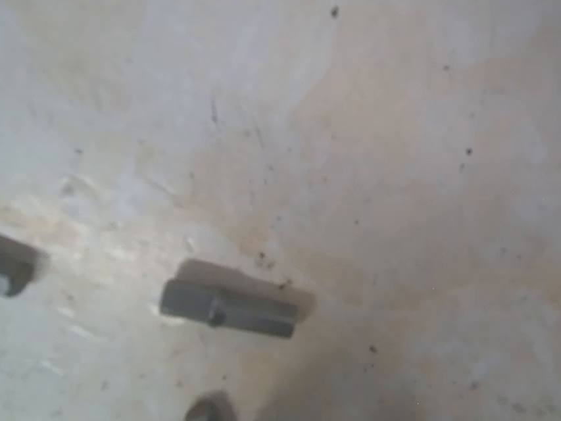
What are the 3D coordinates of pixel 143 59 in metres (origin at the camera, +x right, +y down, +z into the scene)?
(-0.023, -0.024, 0.078)

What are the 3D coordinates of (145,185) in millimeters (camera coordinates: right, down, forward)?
(-24, -4, 85)

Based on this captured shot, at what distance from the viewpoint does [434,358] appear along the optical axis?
0.295 feet

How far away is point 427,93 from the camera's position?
0.246 feet

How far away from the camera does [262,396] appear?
0.096 m

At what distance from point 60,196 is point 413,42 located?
6.8 centimetres

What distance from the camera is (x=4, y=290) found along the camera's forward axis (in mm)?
90

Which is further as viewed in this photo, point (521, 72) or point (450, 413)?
point (450, 413)

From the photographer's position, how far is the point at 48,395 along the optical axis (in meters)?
0.100

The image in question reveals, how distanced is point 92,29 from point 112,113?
13 millimetres

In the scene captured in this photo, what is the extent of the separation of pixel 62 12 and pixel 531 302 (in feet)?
0.325

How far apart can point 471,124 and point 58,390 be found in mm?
96

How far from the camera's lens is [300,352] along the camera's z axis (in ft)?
0.302

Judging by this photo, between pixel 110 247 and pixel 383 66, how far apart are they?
5.9 cm

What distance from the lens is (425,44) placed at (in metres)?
0.073

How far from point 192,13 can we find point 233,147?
0.022 meters

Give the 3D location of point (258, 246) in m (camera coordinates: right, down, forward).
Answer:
(-0.003, 0.006, 0.086)

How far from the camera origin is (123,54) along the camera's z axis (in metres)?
0.079

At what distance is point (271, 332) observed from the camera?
0.285ft
